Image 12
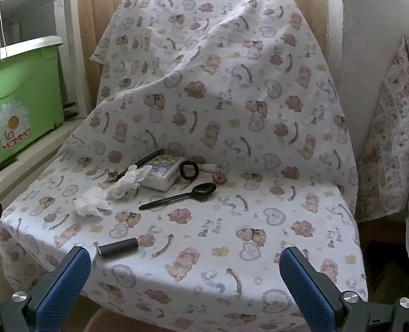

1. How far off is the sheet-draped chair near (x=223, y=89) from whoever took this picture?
About 34.5 centimeters.
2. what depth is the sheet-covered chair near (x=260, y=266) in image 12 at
About 22.9 centimeters.
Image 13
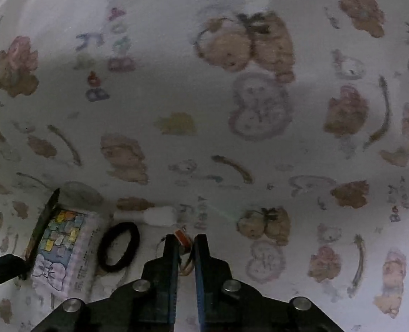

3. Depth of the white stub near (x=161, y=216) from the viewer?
About 14.6 centimeters.
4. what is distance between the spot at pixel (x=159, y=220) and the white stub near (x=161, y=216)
About 0.4 centimeters.
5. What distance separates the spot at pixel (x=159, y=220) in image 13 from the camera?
About 14.6 centimeters.
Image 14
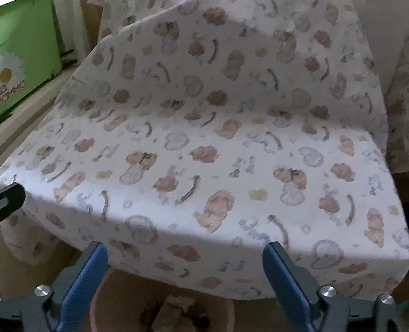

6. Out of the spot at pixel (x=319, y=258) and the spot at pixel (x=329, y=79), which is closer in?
The spot at pixel (x=319, y=258).
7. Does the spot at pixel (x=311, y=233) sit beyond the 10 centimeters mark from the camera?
Yes.
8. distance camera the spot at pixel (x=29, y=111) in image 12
About 44.8 centimeters.
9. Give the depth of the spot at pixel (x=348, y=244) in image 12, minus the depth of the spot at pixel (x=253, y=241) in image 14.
6.8 centimeters.
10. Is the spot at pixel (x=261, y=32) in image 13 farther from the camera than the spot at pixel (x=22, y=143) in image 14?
No.
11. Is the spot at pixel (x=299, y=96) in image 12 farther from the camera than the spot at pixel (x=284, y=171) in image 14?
Yes.
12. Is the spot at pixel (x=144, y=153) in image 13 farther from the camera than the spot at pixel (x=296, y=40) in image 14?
No.
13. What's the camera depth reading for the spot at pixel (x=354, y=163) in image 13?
About 9.9 centimeters.
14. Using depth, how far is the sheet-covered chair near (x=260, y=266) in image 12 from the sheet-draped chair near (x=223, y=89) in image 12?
About 26.1 centimeters.
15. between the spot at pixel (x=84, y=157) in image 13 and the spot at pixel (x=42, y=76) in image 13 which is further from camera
The spot at pixel (x=84, y=157) in image 13.
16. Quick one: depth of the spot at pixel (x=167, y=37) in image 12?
About 43.9 centimeters.
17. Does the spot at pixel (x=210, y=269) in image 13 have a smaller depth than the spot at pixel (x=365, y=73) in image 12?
Yes.
